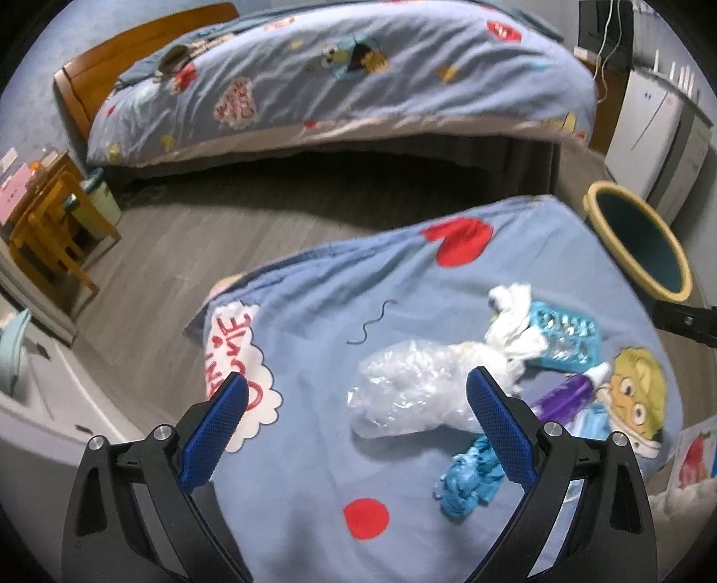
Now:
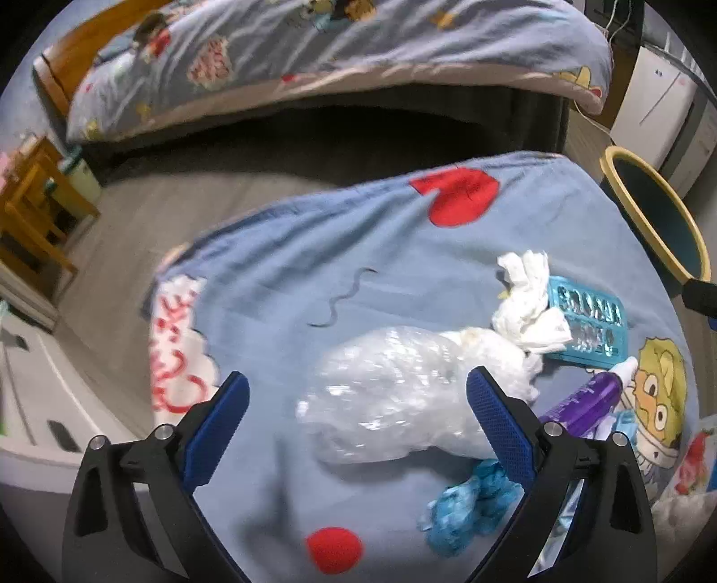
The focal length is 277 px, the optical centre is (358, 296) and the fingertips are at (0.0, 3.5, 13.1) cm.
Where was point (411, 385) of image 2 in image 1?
[426, 377]
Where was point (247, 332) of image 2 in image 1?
[297, 348]
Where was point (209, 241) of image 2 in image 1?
[259, 275]
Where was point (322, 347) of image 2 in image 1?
[356, 359]
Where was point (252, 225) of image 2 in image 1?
[297, 263]
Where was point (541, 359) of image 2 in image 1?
[523, 364]
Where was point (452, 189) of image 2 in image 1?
[454, 236]
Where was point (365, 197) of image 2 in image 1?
[387, 244]
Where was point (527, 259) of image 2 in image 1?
[512, 290]
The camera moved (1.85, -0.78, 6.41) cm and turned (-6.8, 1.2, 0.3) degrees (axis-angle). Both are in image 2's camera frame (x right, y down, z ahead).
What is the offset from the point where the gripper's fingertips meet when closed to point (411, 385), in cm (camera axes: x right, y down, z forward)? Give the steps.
Match in image 1: (426, 377)
Lens distortion: small
Without the rotation = (426, 377) rotated by (6.8, -1.2, -0.3) degrees = (418, 342)
Parallax in y = 342 - 385 = -43 px
Pixels from centre = 342 - 296 = 46 px
Depth = (focal length × move down - pixels from centre × move ahead) / parallax = (277 × (-0.78) - 46 × 6.41) / (-43) = (-216.06 - 294.86) / (-43) = -510.92 / (-43) = 11.9 cm
Right of the camera ≈ 2.4 cm
Down from the camera ≈ 4.0 cm
Offset = (right, down, depth) - fingertips = (2.4, 4.0, 11.9) - (0.0, 3.5, 13.1) = (2.4, 0.5, -1.2) cm
Would the fingertips close on that exact spot? maybe
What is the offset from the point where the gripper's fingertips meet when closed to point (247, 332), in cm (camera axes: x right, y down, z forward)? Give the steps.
Match in image 1: (297, 348)
Lens distortion: too large to triangulate
Depth by eye ≈ 18.5 cm
Right of the camera ≈ -8.0 cm
Down from the camera ≈ 2.6 cm
Offset = (right, down, depth) - fingertips = (-8.0, 2.6, 18.5) - (0.0, 3.5, 13.1) = (-8.0, -0.9, 5.4) cm
Would the fingertips close on that exact spot? no
